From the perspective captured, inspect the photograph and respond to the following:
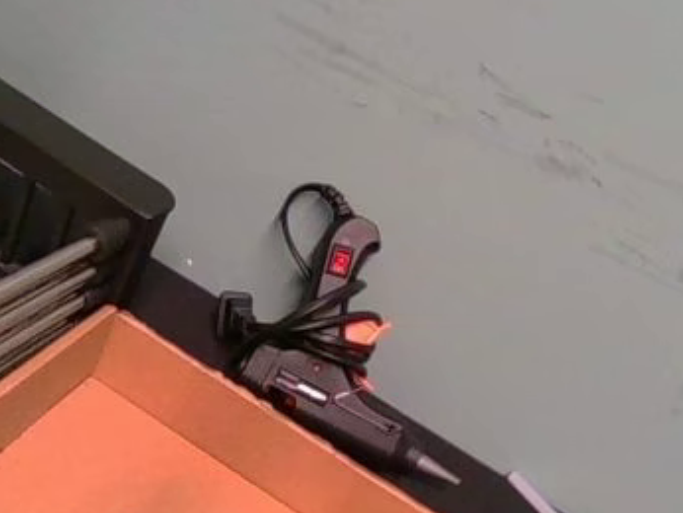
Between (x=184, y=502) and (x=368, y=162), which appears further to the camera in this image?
(x=368, y=162)

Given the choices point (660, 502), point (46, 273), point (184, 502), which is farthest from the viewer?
point (660, 502)

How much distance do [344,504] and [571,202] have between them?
0.175 m

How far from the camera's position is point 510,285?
39.7 centimetres

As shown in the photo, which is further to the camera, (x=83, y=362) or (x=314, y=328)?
(x=314, y=328)

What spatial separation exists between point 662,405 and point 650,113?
0.145 m

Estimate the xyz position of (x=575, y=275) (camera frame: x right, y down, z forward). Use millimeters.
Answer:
(112, 10, 387)

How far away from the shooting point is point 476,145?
0.379 m

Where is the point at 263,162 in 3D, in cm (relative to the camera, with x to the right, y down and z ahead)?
(-4.2, -4.9, 41.2)

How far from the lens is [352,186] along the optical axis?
15.85 inches

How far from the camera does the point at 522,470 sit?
16.95 inches

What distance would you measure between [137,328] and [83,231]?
48mm

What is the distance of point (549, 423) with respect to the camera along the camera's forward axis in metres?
0.416

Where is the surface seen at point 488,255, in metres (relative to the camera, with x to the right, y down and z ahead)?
(0.072, 0.000, 0.395)

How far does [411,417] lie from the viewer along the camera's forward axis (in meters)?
0.439

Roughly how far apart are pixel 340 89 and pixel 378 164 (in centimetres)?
4.1

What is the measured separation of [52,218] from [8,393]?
9.5cm

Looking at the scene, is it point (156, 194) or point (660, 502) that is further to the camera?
point (660, 502)

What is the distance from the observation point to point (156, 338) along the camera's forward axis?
335 millimetres

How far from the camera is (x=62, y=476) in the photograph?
0.296 metres

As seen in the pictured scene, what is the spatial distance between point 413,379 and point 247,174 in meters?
0.144

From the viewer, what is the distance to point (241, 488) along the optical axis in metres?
0.337

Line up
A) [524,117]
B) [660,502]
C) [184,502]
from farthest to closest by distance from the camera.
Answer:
[660,502] > [524,117] > [184,502]
